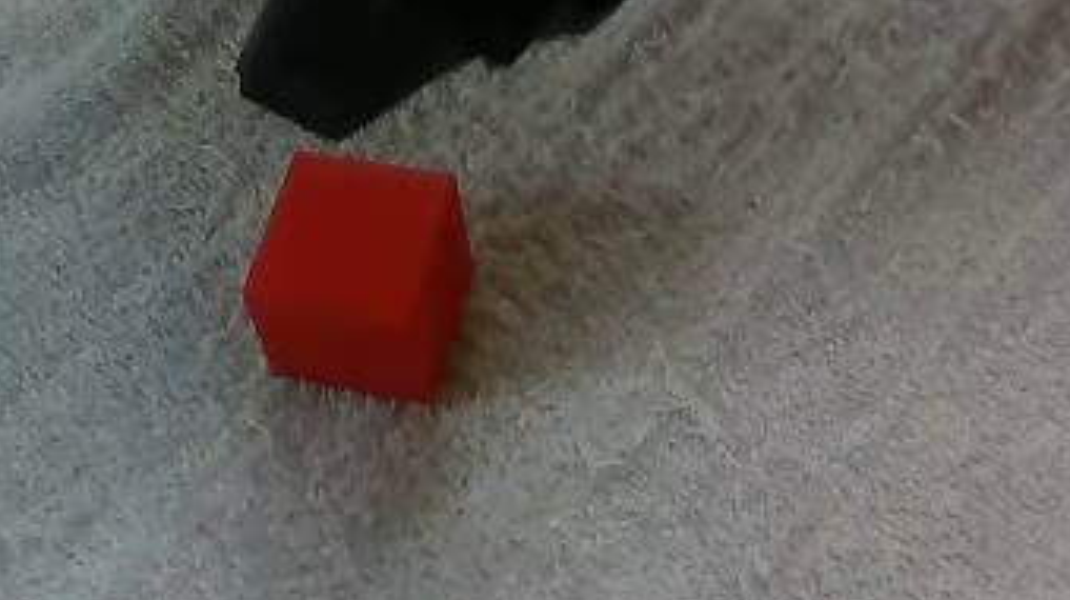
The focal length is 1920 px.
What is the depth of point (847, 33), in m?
0.469
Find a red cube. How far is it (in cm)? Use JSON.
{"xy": [358, 276], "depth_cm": 41.2}
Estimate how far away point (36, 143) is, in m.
0.496
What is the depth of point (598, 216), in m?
0.456
